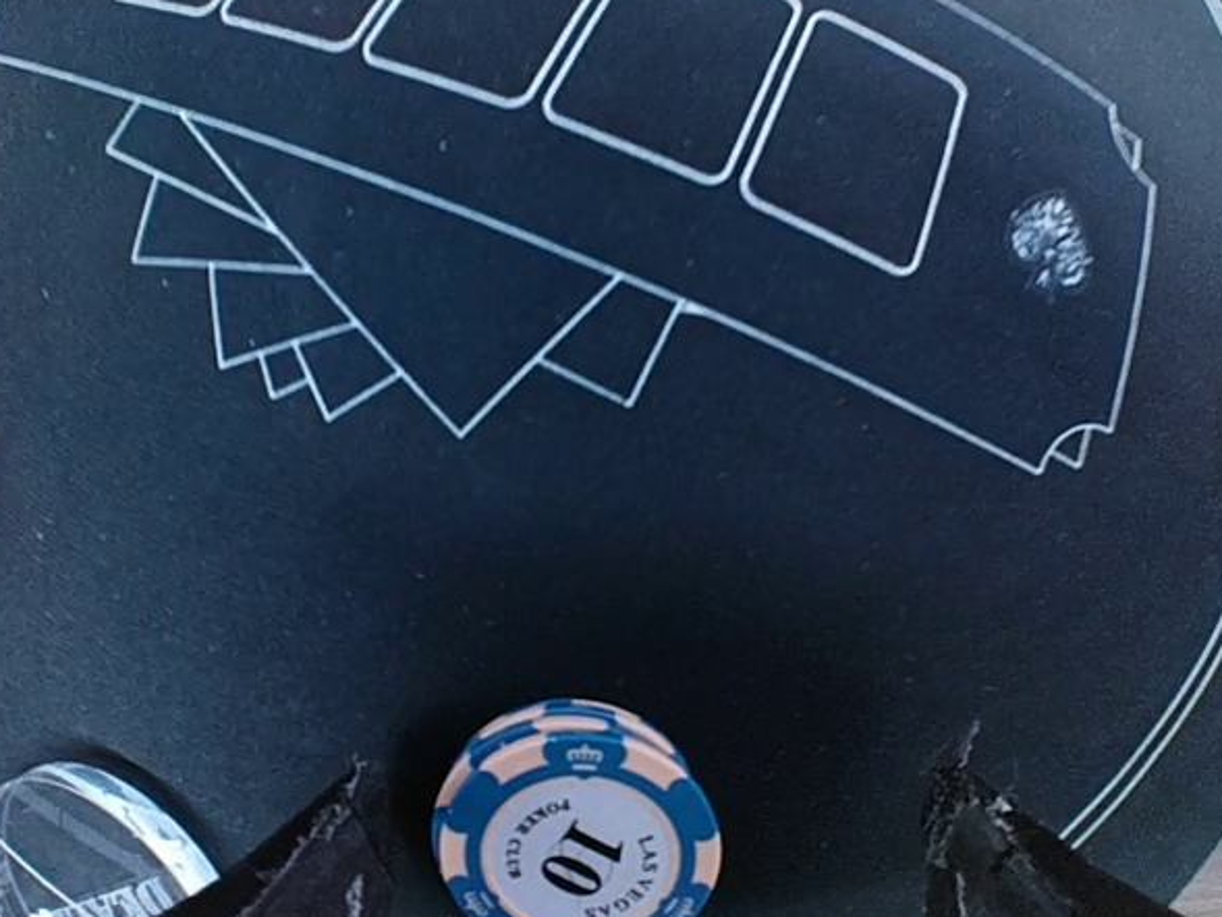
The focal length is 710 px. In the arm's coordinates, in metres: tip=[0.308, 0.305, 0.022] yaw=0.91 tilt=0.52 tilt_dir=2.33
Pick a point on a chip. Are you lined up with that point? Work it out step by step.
Chip: pixel (579, 835)
Spot straight below the gripper: (658, 813)
Error right in the picture ≈ -0.011 m
Error up in the picture ≈ 0.000 m
Picture right, in the arm's axes = (cos(yaw), sin(yaw)) = (cos(0.91), sin(0.91)) = (0.614, 0.790)
Picture up, in the arm's axes = (-sin(yaw), cos(yaw)) = (-0.790, 0.614)
Move = error right × picture right + error up × picture up = -0.011 × (0.614, 0.790) + 0.000 × (-0.790, 0.614) = (-0.007, -0.009) m
Target = tip + move = (0.308, 0.305) + (-0.007, -0.009) = (0.301, 0.296) m
Distance to move = √((-0.007)² + (-0.009)²) = 0.011 m
Lined up (within 0.02 m)? 0.011 < 0.02, so yes
